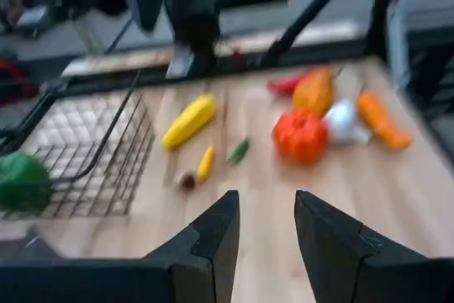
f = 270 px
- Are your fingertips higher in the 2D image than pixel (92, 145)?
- No.
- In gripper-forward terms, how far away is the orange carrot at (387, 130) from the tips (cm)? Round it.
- Roughly 28 cm ahead of the tips.
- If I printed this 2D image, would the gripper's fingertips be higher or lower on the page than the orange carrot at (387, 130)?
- In the 2D image, the gripper's fingertips appear lower than the orange carrot at (387, 130).
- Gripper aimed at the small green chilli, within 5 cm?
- no
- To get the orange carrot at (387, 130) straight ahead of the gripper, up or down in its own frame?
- Shift down.
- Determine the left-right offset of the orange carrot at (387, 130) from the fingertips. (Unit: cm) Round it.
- My estimate is 20 cm to the right.
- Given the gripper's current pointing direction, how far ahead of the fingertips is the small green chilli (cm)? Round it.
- Roughly 30 cm.
